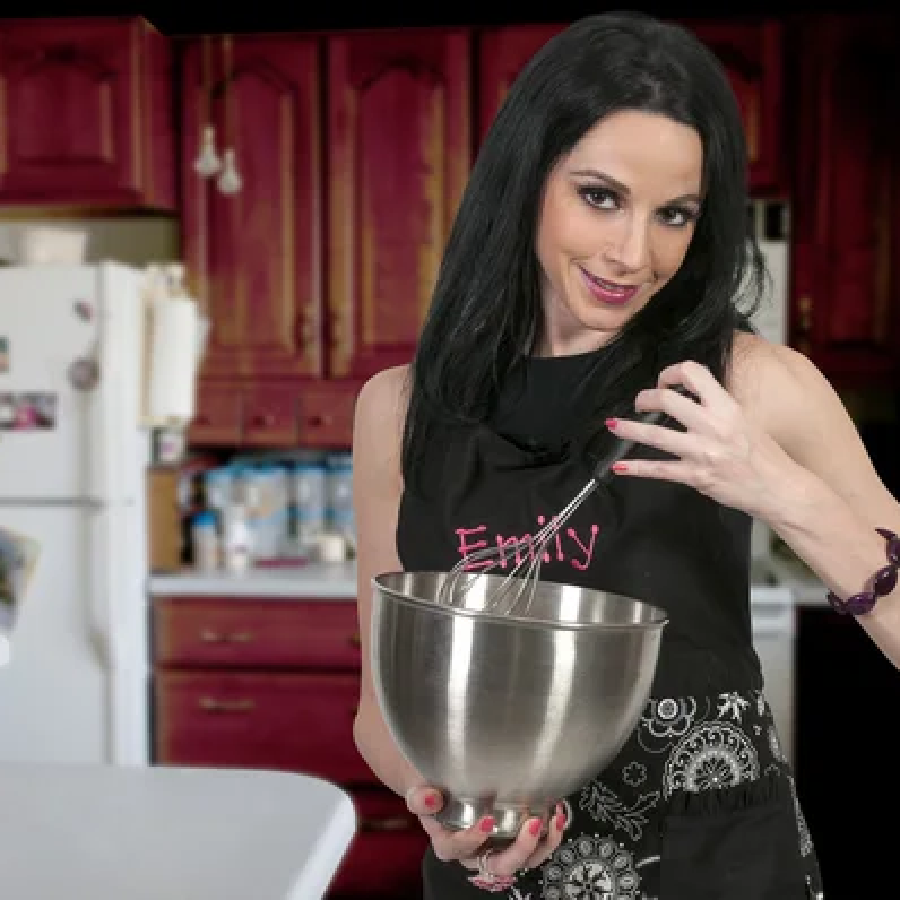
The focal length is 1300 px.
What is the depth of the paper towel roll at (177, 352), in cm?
284.2
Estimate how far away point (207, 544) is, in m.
2.943
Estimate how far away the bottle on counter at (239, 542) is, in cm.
297.1
